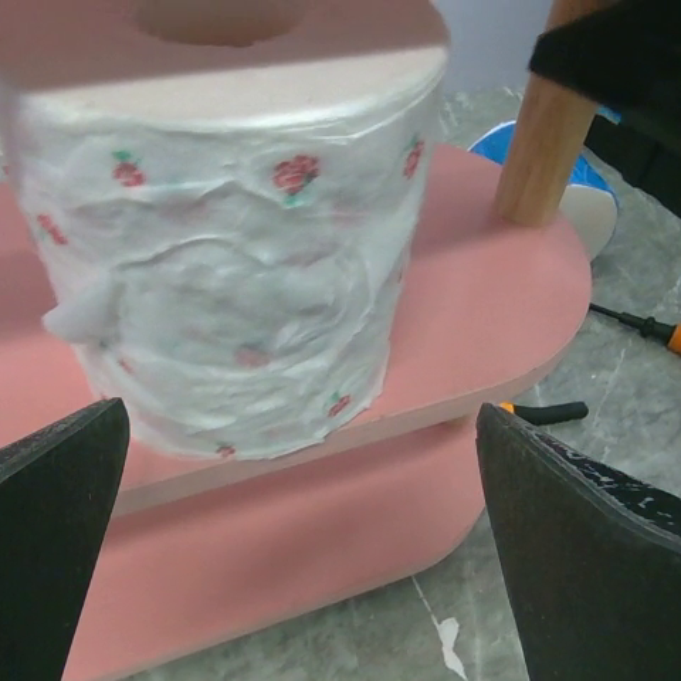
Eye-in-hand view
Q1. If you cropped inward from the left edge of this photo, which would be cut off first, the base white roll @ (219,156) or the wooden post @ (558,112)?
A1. the base white roll

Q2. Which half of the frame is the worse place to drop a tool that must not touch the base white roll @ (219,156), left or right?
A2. left

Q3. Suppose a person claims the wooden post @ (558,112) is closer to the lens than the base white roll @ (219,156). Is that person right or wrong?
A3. wrong

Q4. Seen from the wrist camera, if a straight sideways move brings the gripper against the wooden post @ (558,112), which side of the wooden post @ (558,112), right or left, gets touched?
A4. left

